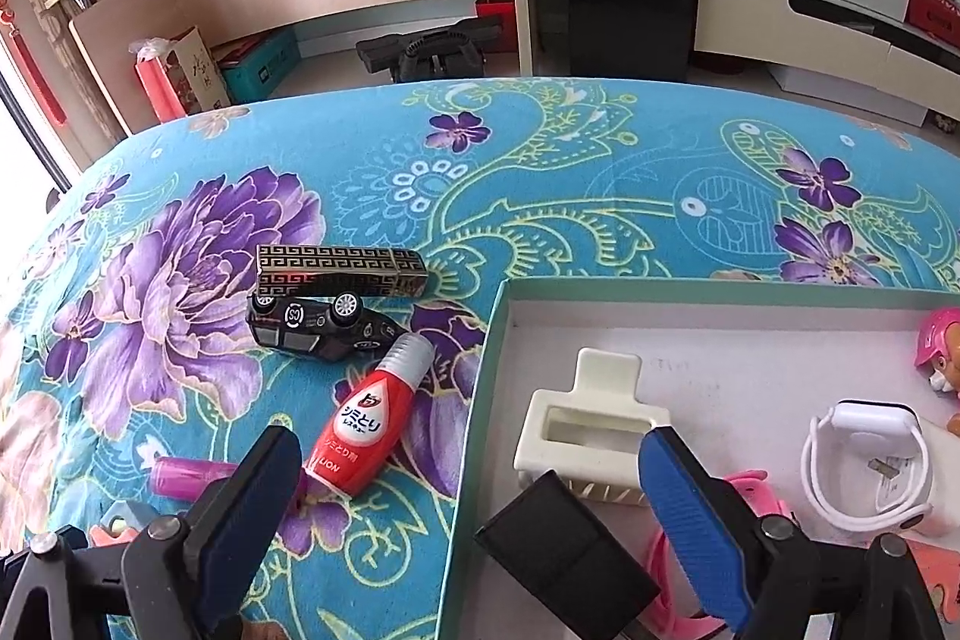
(1) Turn the image upside down: which of the black toy car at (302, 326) or the red bottle at (361, 432) would now appear lower?
Solution: The black toy car
(2) If this photo were flipped upside down, would the red bottle at (361, 432) appear above the black toy car?
Solution: Yes
